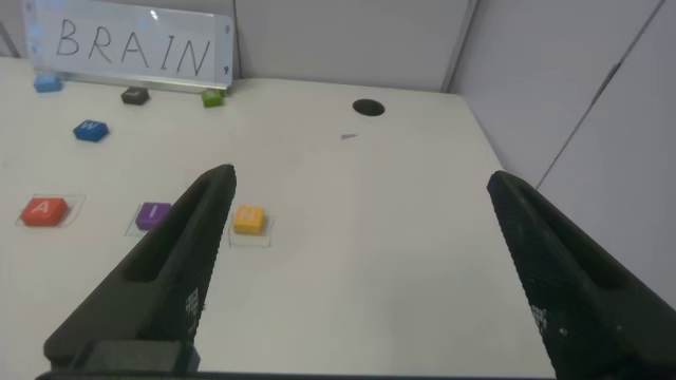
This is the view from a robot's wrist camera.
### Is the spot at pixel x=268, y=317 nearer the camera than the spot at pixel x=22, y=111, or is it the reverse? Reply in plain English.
the spot at pixel x=268, y=317

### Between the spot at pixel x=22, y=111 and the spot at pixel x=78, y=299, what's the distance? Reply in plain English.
Best guess: 38.0 centimetres.

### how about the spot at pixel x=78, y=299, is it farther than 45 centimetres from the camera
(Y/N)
N

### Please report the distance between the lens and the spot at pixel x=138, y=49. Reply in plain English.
Maybe 58.0 centimetres.

